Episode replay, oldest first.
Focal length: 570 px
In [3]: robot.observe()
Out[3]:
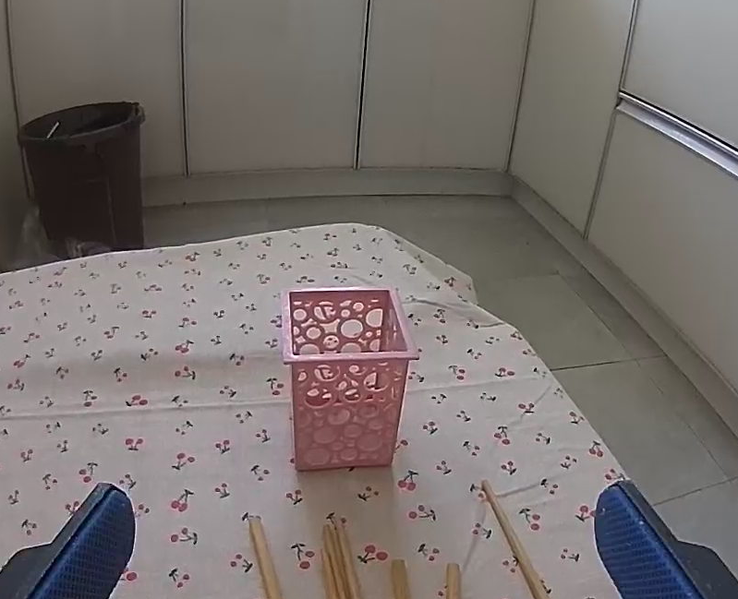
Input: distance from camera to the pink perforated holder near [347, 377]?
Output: Approximately 330 mm.
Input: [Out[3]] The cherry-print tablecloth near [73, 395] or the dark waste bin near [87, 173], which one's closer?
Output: The cherry-print tablecloth.
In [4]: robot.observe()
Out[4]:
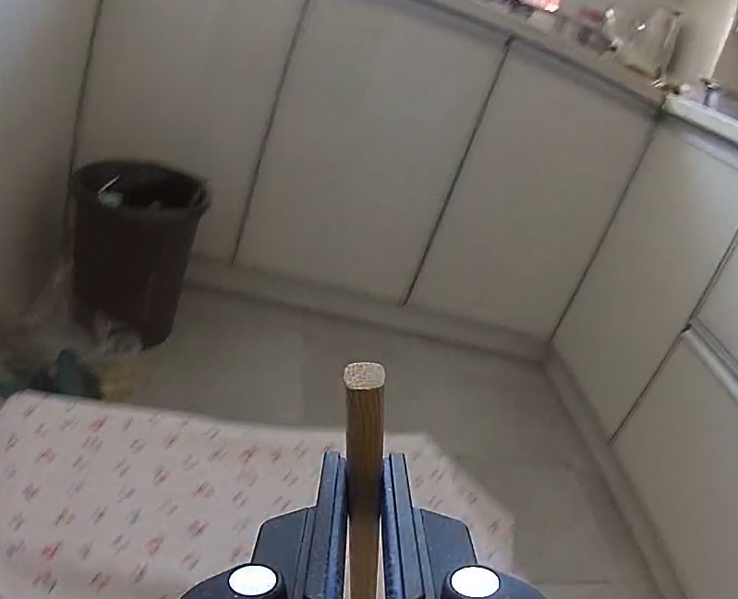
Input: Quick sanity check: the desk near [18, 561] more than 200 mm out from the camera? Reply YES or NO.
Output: YES.
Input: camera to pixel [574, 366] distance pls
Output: Approximately 1292 mm.
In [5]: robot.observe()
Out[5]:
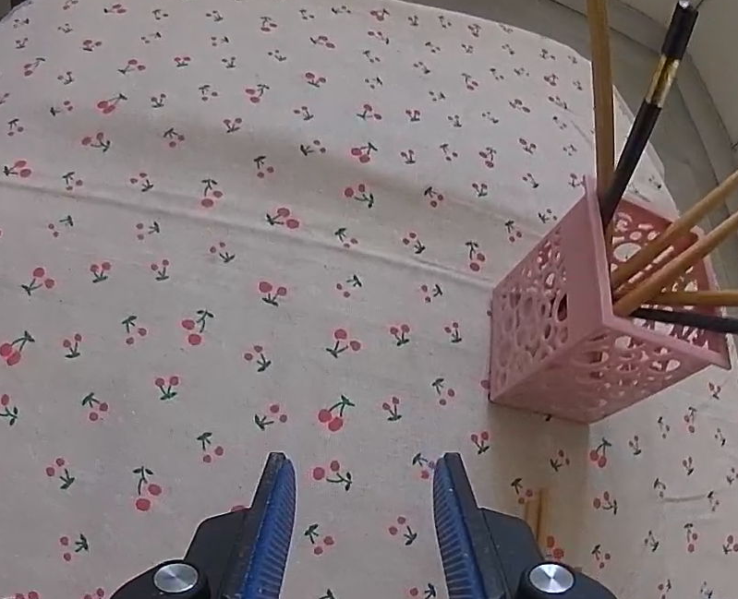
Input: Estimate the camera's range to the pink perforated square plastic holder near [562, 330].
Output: Approximately 231 mm.
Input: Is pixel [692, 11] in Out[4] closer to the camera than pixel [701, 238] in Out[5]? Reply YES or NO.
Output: NO.
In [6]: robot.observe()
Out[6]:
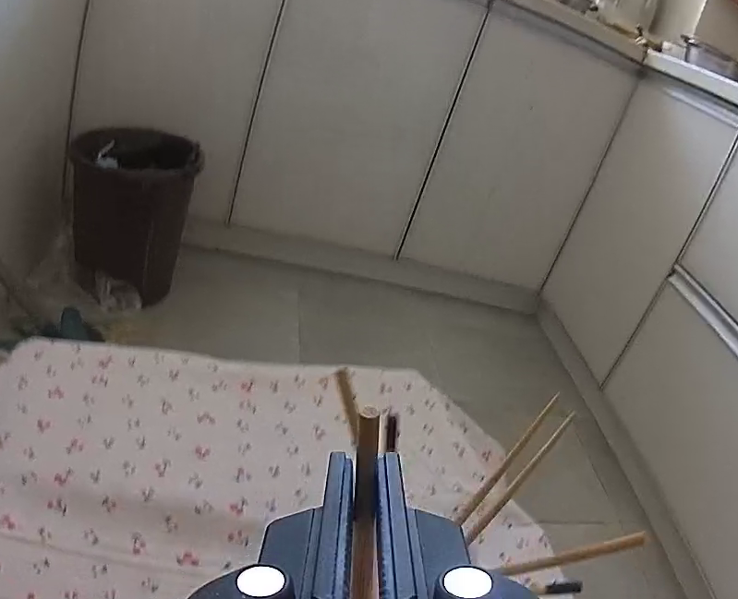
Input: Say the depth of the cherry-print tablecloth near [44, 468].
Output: Approximately 409 mm.
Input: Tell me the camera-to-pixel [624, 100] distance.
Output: Approximately 1184 mm.
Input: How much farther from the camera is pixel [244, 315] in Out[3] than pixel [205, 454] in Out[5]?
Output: 278 mm.
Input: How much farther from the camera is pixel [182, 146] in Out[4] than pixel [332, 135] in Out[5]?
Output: 757 mm.
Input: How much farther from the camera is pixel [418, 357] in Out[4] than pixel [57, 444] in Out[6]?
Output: 883 mm.
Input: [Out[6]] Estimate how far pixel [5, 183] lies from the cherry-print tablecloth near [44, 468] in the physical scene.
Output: Approximately 626 mm.
